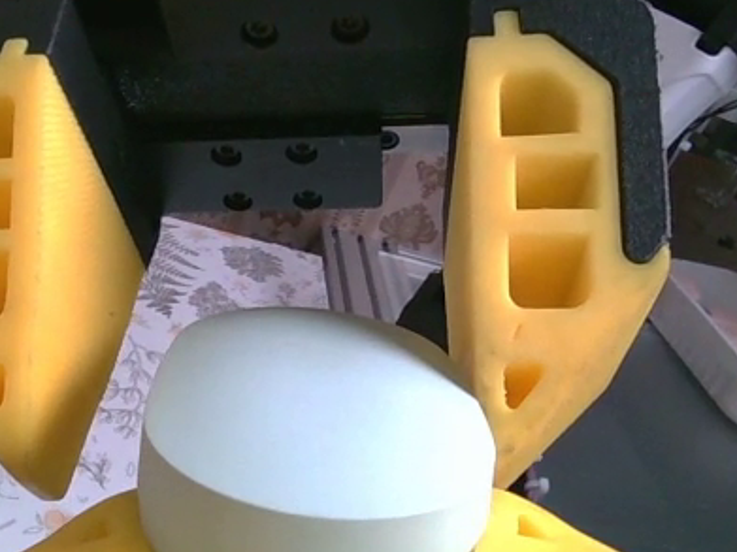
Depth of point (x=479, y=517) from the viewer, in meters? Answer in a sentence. Seen from the camera, point (x=479, y=517) lies at a depth of 0.077 meters.
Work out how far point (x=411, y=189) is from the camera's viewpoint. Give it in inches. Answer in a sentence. Seen from the camera, point (x=411, y=189) lies at a depth of 31.1 inches.
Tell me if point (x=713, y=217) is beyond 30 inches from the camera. yes
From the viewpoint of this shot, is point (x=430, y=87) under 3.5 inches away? no
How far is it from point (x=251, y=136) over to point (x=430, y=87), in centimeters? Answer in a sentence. Between point (x=251, y=136) and point (x=430, y=87), the distance is 3.7 centimeters.
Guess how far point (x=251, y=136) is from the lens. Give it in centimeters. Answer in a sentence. The range from the camera to point (x=251, y=136) is 14.7 centimeters.
